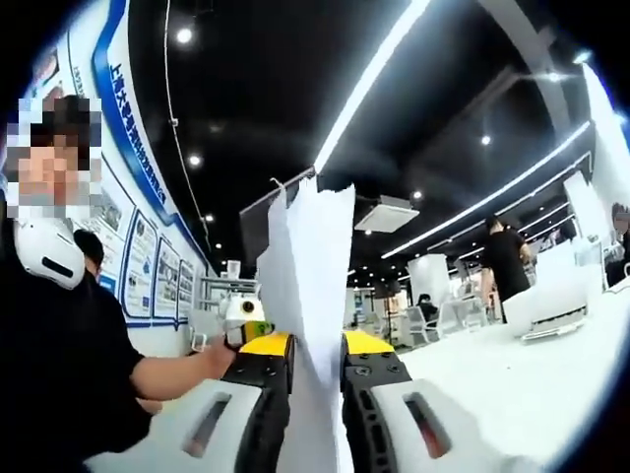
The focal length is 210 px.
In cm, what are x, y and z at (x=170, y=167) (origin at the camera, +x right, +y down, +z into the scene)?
(-198.6, -99.4, 221.1)

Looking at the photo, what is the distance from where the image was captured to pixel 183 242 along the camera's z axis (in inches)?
129.09

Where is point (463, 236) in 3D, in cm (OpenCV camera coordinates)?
(418.0, -7.2, 481.2)

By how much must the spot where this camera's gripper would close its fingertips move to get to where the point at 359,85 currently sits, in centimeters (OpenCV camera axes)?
(34.2, -129.3, 117.4)

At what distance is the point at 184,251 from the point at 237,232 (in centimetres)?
138.2

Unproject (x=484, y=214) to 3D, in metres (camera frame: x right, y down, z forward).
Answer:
(4.102, -0.612, 3.773)

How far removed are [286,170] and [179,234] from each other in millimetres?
2142

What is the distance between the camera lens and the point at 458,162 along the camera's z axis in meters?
2.525

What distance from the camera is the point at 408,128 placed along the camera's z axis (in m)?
2.145

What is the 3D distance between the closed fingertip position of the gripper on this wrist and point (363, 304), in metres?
5.393

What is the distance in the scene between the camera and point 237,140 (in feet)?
7.544

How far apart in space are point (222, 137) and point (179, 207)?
4.926ft

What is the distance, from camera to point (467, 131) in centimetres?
197.8

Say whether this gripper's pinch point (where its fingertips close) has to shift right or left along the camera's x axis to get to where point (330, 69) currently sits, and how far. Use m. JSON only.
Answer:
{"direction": "right", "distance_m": 0.133}

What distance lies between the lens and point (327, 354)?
10.3 centimetres

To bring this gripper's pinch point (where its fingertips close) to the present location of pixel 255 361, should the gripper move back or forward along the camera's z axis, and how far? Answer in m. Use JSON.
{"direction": "back", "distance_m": 0.055}

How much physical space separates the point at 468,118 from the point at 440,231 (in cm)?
331.7

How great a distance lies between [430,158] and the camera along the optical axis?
2548 millimetres

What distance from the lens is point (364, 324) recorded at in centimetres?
488.3

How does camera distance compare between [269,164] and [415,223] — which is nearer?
[269,164]

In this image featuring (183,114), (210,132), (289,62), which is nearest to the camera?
(289,62)

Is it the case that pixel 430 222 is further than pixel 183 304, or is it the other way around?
pixel 430 222

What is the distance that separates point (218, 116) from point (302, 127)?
1034 millimetres

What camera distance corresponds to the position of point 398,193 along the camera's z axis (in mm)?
3364

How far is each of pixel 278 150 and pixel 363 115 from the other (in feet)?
3.870

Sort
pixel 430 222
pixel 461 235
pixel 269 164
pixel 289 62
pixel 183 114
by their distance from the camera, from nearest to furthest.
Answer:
1. pixel 289 62
2. pixel 183 114
3. pixel 269 164
4. pixel 430 222
5. pixel 461 235

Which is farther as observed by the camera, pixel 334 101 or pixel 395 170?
pixel 395 170
